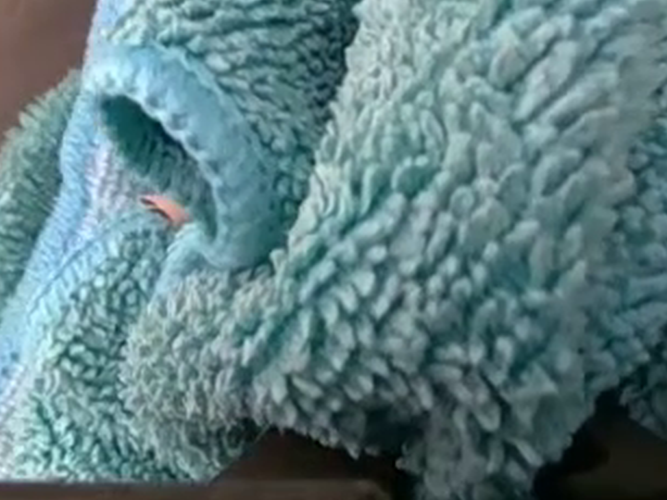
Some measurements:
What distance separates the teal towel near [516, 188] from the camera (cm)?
5.9 cm, roughly.

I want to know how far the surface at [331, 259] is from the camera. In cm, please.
About 6.4 cm.

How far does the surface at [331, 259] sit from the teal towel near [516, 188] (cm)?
It comes to 1.7 cm.

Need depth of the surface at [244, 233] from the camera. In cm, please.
The surface at [244, 233] sits about 7.3 cm away.

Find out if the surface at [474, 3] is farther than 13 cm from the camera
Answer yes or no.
No

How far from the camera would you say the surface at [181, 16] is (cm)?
The camera is 7.6 cm from the surface at [181, 16].

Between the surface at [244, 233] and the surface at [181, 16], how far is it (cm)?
That's roughly 2.5 cm.

